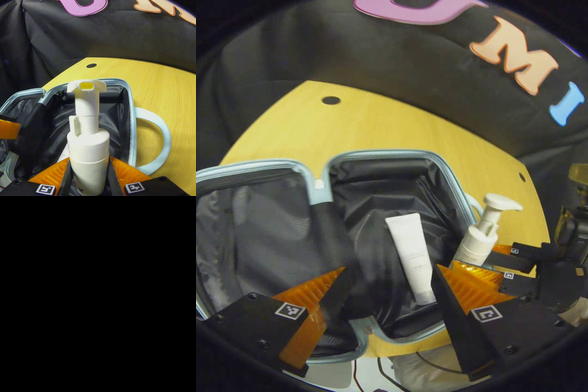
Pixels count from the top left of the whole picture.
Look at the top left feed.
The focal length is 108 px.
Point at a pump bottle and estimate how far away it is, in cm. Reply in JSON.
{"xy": [88, 146], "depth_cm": 8.8}
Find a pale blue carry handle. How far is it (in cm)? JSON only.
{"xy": [159, 139], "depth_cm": 21.7}
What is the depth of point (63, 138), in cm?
26.0
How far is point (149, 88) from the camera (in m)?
0.35
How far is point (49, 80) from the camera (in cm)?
102.7
